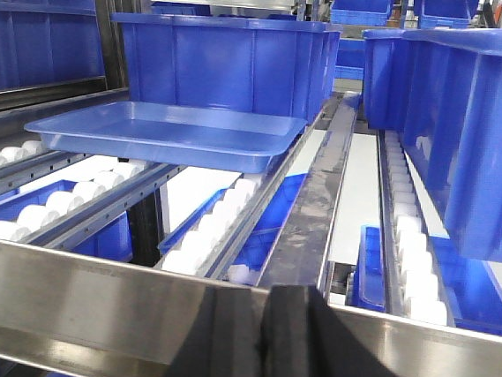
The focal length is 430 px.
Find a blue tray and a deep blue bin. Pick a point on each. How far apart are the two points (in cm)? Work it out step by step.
Blue tray: pixel (216, 139), depth ≈ 65.1 cm
Deep blue bin: pixel (210, 62), depth ≈ 71.1 cm
Gap in the image plane ≈ 13.4 cm
Depth gap = 71.1 - 65.1 = 6.0 cm
Total distance = sqrt(gap in the image plane^2 + depth gap^2) = sqrt(13.4^2 + 6.0^2) = 14.7 cm
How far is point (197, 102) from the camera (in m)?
0.743
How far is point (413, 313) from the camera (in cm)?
26.5
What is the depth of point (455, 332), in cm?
22.3
